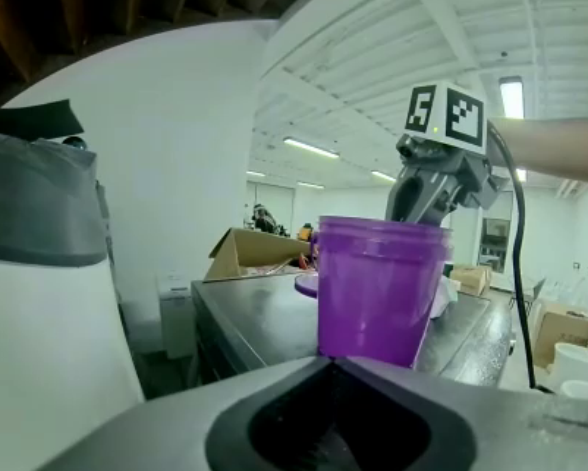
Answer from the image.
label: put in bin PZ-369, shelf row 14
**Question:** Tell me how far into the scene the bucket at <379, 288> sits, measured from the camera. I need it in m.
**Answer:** Somewhere near 0.198 m.

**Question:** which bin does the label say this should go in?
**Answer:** it should go in bin PZ-369.

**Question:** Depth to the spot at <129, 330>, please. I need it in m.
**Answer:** Its depth is about 1.175 m.

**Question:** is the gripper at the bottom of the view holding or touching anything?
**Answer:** it doesn't look like it's gripping anything, though a purple bucket is right in front of it.

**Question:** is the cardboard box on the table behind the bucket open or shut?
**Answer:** the cardboard box is open.

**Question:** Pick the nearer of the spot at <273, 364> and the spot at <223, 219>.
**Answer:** The spot at <273, 364> is closest.

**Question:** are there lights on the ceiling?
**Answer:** yes, there are long lights on the ceiling.

